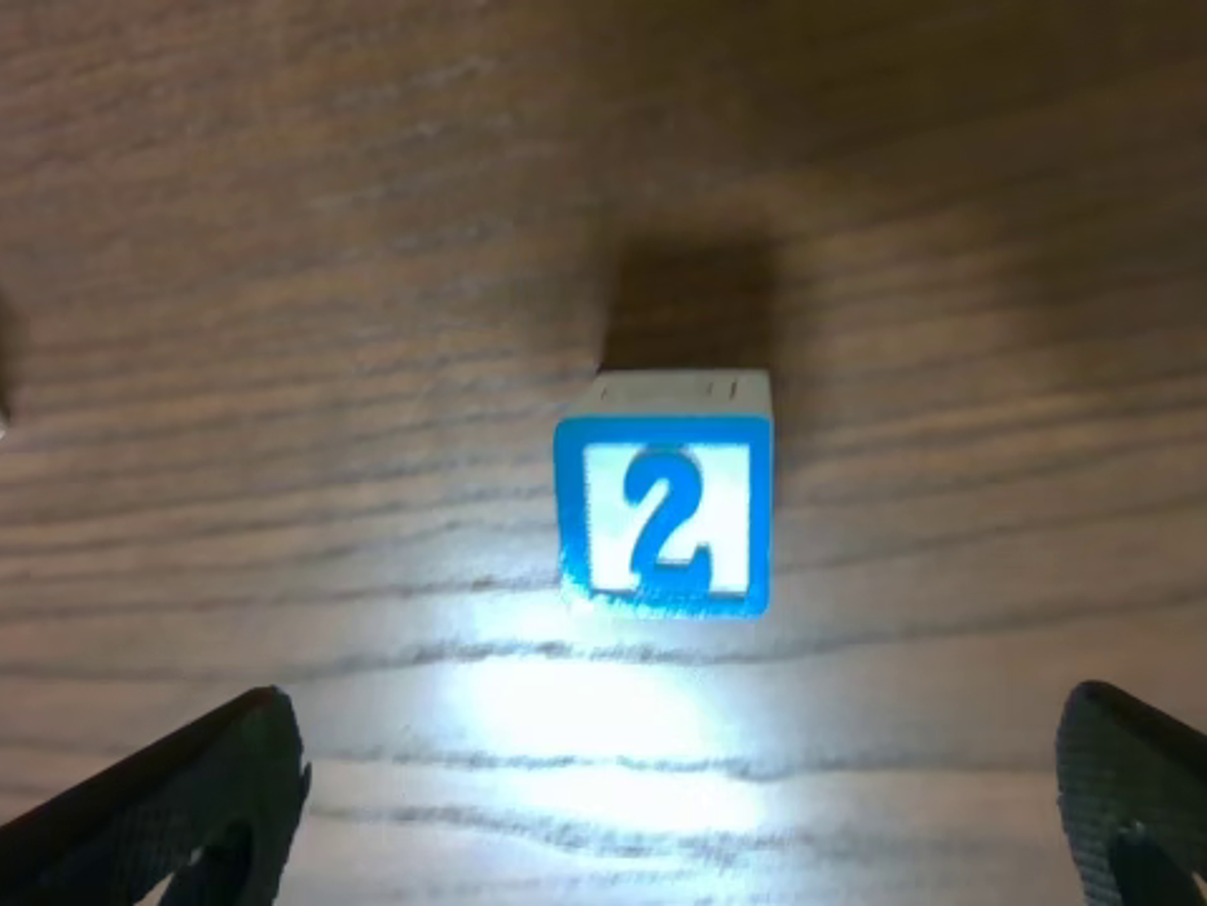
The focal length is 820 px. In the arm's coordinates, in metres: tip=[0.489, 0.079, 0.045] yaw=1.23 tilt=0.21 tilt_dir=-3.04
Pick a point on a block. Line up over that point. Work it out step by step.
Block: at (665, 436)
Going straight down, the gripper lands at: (682, 644)
Error right in the picture ≈ -0.003 m
Error up in the picture ≈ 0.032 m
Picture right, in the arm's axes = (cos(yaw), sin(yaw)) = (cos(1.23), sin(1.23)) = (0.334, 0.942)
Picture up, in the arm's axes = (-sin(yaw), cos(yaw)) = (-0.942, 0.334)
Move = error right * picture right + error up * picture up = -0.003 * (0.334, 0.942) + 0.032 * (-0.942, 0.334) = (-0.031, 0.008) m
New position = tip + move = (0.489, 0.079) + (-0.031, 0.008) = (0.458, 0.087) m
Length of the move = sqrt((-0.031)^2 + 0.008^2) = 0.032 m
Lined up before the move (within 0.02 m)? 0.032 >= 0.02, so no
